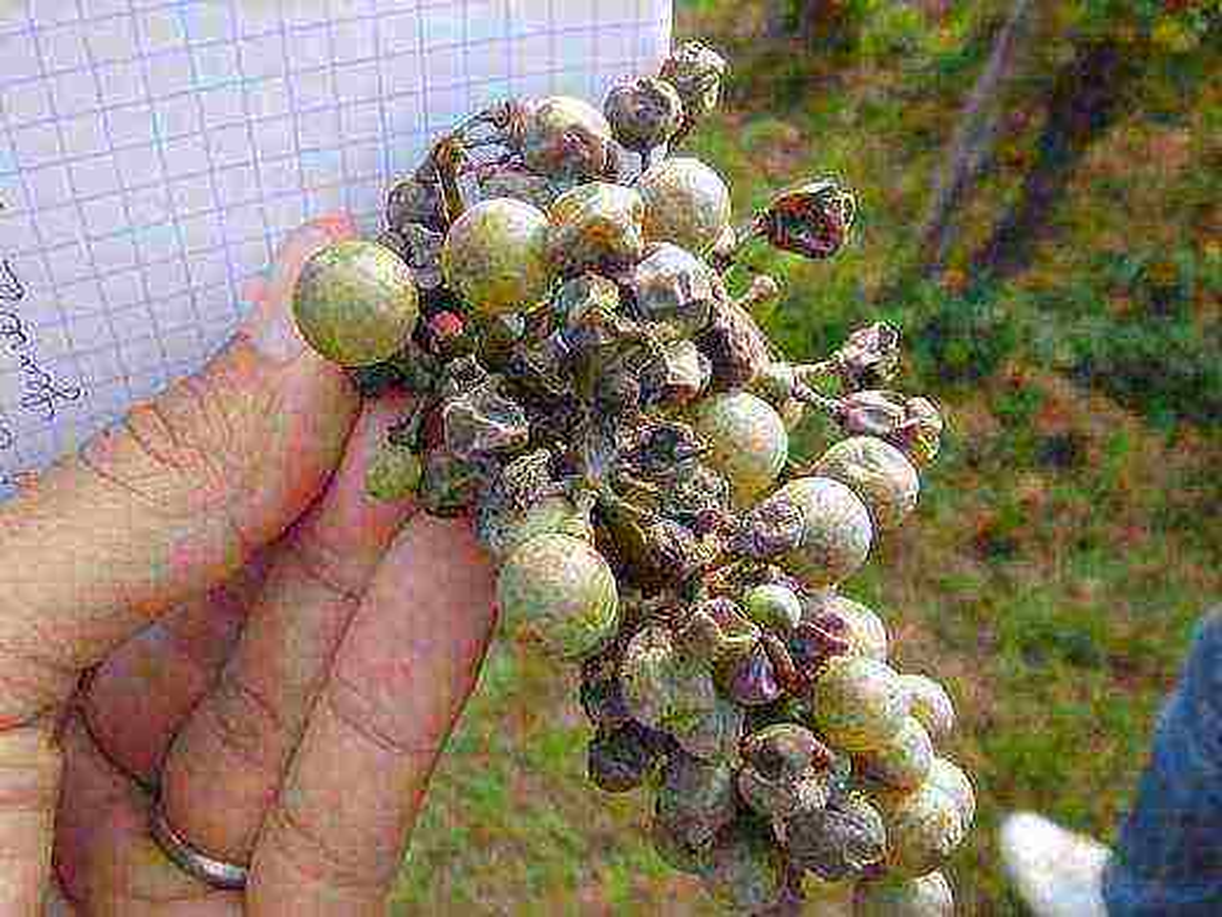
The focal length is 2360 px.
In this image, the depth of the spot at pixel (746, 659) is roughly 0.255 m.
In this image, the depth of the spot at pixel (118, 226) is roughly 0.296 m.
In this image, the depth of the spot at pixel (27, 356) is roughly 0.304 m.
